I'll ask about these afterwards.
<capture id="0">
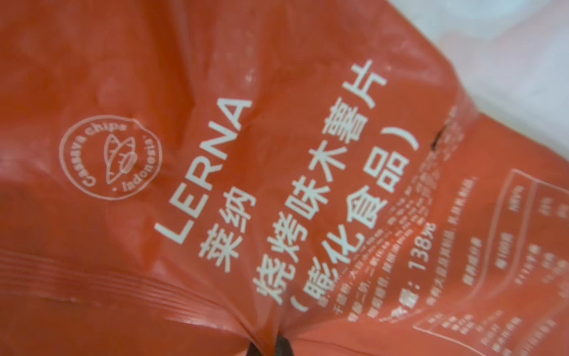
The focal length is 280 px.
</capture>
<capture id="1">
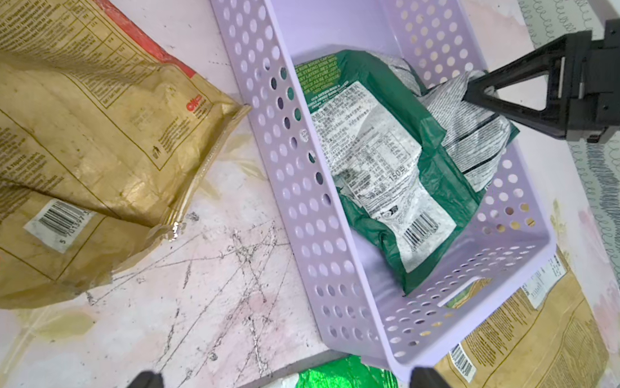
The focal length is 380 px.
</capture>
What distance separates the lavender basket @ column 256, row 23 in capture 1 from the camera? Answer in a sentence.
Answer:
The camera is 27.9 centimeters from the lavender basket @ column 256, row 23 in capture 1.
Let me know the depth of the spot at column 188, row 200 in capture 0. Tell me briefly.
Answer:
Around 10.6 centimeters.
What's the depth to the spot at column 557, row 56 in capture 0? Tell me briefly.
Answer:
Roughly 11.5 centimeters.
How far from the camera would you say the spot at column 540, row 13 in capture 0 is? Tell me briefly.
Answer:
Looks like 11.3 centimeters.
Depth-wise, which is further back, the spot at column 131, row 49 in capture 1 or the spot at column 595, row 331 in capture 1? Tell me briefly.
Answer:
The spot at column 595, row 331 in capture 1, by depth.
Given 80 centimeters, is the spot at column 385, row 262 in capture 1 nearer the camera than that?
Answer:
Yes
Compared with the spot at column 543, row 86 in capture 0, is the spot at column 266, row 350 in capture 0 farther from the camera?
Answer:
No
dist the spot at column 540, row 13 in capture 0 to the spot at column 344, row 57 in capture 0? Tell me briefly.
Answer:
Around 7.3 centimeters.
